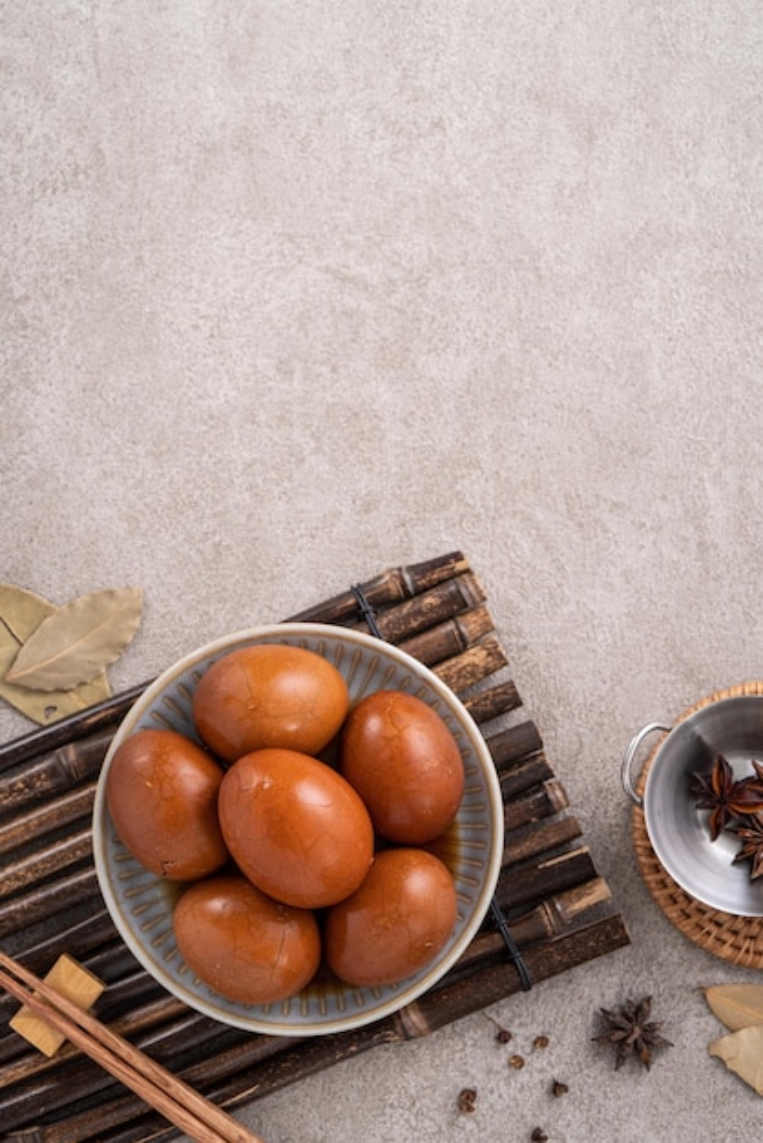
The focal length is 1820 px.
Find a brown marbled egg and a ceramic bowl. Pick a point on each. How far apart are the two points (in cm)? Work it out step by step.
Brown marbled egg: at (269, 702), depth ≈ 58.5 cm
Ceramic bowl: at (159, 893), depth ≈ 61.9 cm
Difference in the image plane ≈ 7.8 cm
Depth difference = 61.9 − 58.5 = 3.4 cm
Straight-line distance = √(difference in the image plane² + depth difference²) = √(7.8² + 3.4²) = 8.5 cm
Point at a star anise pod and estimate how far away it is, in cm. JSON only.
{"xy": [632, 1032], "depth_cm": 69.9}
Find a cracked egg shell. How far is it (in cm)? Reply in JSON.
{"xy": [294, 828], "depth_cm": 56.7}
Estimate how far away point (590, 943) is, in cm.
69.0
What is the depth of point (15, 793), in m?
0.683
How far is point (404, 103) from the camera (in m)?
0.767
